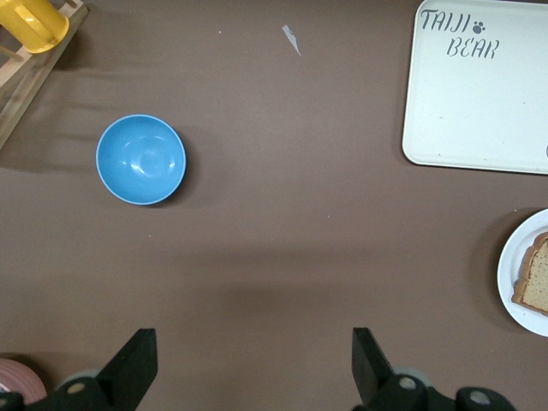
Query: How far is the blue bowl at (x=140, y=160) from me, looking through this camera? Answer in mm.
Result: 537
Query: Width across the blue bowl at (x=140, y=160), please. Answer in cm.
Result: 13.3
